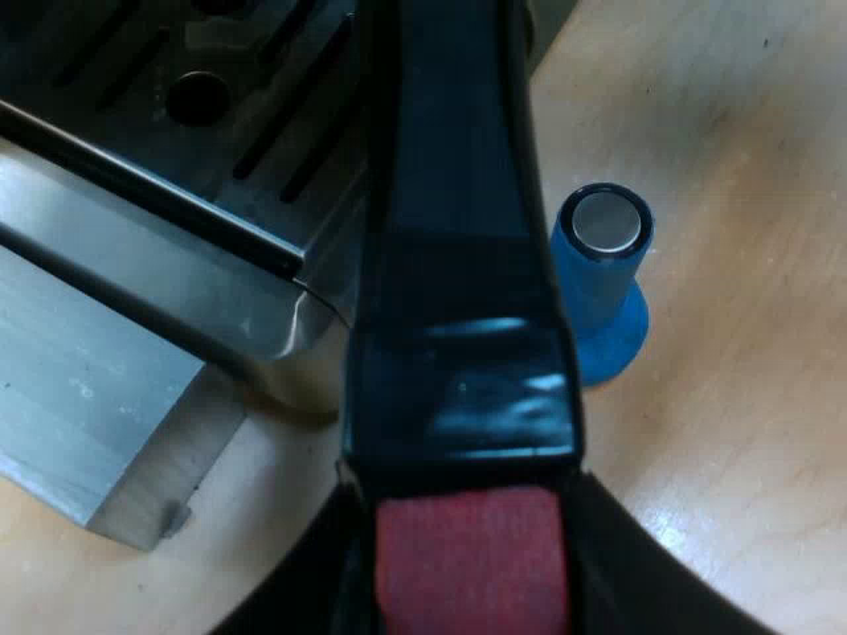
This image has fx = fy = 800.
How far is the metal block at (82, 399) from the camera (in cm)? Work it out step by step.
True size ≈ 5.0 cm
Edge pixels: (30, 492), (129, 320)
Apparent size = √((129 - 30)² + (492 - 320)²) = 198 px
Depth = focal length · true size / apparent size = 800 · 5.0 / 198 = 20.2 cm
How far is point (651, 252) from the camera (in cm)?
28.6
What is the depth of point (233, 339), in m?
0.220
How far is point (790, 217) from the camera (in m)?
0.291
